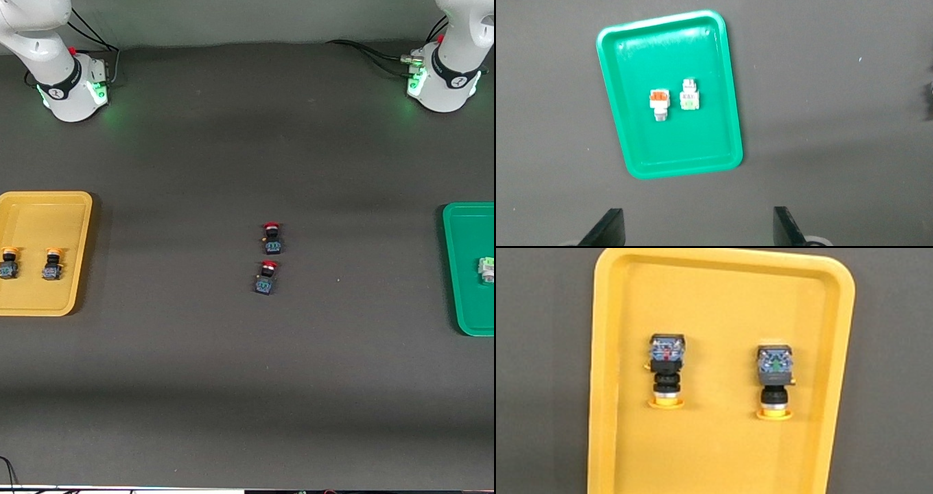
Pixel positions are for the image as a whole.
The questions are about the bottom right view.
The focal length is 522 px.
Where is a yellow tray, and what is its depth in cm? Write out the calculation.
Position in the image: (722, 478)
Edge pixels: (591, 386), (837, 408)
Span in pixels = √((837 - 591)² + (408 - 386)²) = 247 px
Physical span ≈ 26.5 cm
Depth = focal length · physical span / span in pixels = 522 · 26.5 / 247 = 56.0 cm
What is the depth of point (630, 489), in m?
0.612
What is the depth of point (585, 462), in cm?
60.8
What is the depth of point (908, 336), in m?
0.560
